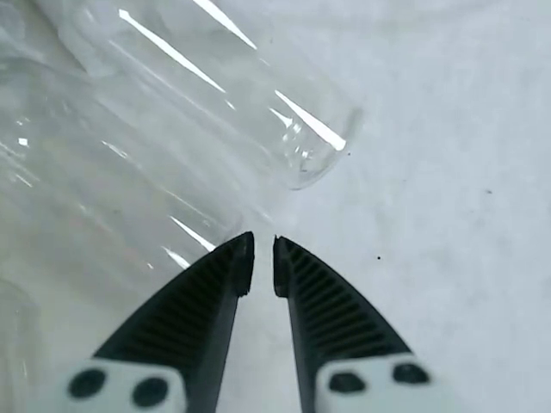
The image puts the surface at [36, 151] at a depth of 16cm.
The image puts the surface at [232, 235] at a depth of 16cm.
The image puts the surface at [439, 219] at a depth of 17cm.
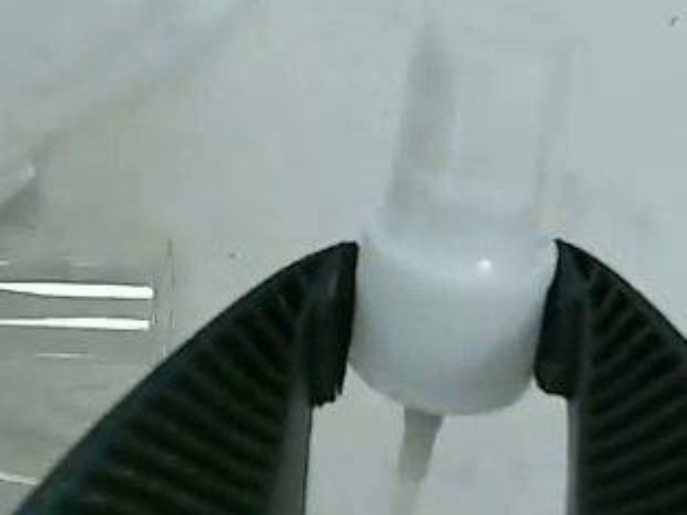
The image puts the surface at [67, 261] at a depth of 30cm.
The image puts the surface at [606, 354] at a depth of 11cm.
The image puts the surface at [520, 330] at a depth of 13cm.
